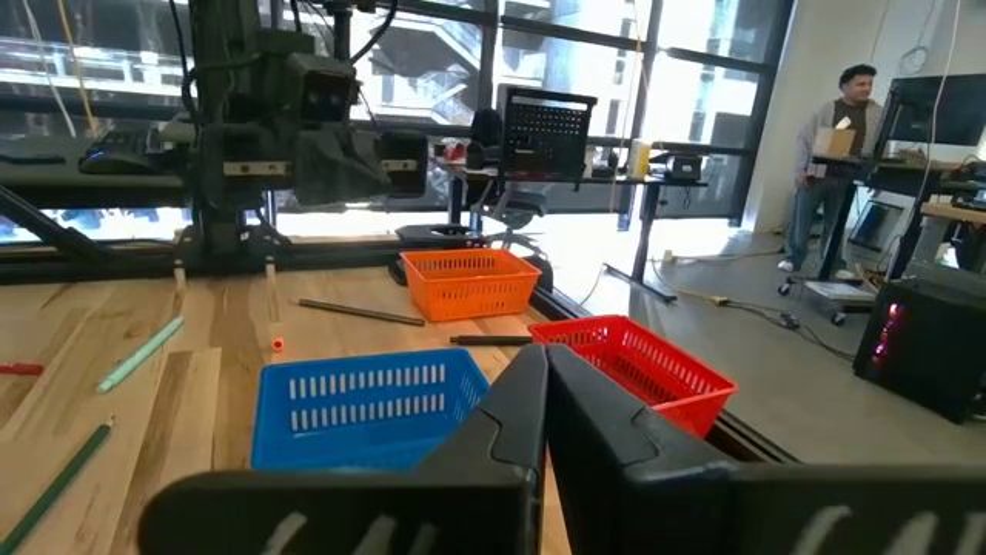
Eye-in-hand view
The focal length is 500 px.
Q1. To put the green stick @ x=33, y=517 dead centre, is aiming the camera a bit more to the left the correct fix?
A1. Yes

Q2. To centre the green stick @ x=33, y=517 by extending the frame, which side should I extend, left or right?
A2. Left

